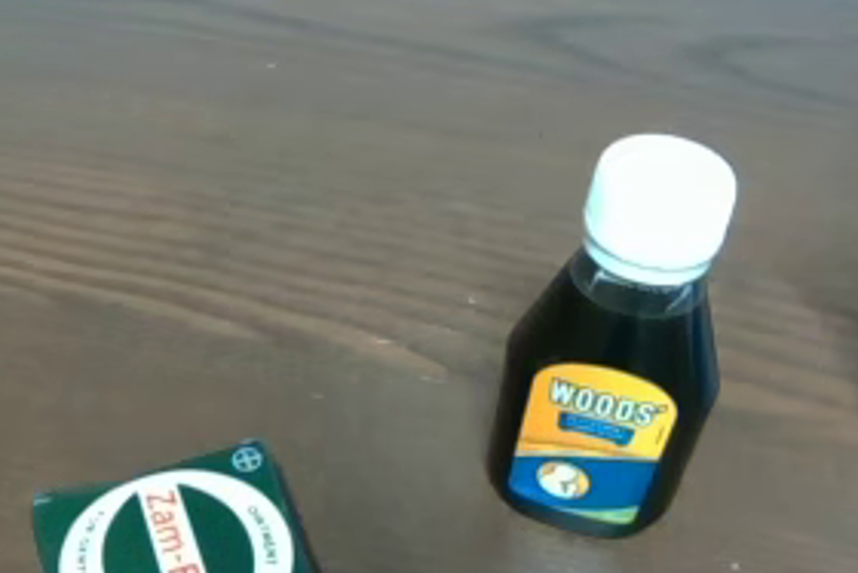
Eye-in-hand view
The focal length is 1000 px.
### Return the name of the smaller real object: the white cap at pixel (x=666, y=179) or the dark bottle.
The white cap.

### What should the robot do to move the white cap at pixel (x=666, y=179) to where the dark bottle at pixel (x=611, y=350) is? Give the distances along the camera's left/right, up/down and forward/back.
0.6 cm to the left; 3.7 cm down; 2.1 cm forward.

